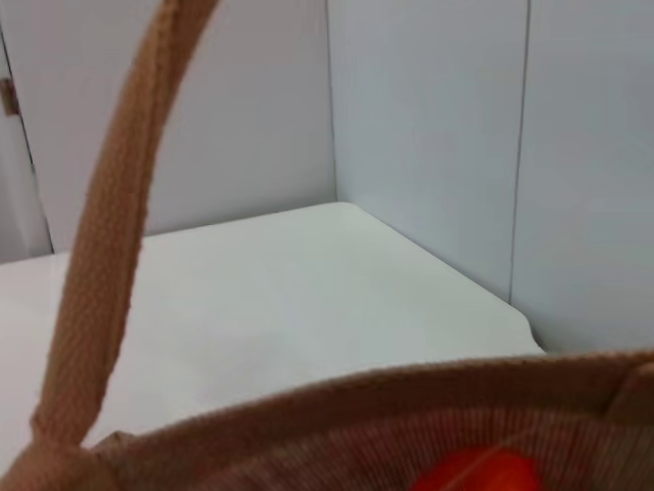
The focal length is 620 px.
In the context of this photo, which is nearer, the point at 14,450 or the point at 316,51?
the point at 14,450

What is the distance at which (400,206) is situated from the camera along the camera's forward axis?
2.424 feet

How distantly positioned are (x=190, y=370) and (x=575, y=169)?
338 mm

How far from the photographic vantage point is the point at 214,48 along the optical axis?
30.41 inches

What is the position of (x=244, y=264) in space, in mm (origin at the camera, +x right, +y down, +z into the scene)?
(-102, 20, 708)

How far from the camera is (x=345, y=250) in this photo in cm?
72.7

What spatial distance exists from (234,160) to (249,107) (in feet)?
0.237

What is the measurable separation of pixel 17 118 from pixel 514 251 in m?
0.565

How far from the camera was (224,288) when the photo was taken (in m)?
0.648

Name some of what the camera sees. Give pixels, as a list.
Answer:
- orange [475, 474]

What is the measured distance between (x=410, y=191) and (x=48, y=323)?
0.401 meters

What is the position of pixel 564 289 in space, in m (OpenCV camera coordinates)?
(0.185, 0.035, 0.500)

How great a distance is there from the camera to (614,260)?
1.461ft

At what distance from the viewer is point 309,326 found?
0.561 metres

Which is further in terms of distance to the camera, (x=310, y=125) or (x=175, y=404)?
(x=310, y=125)

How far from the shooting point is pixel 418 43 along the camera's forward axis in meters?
0.629

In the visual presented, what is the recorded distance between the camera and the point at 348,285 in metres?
0.634

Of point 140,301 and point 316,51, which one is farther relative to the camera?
point 316,51
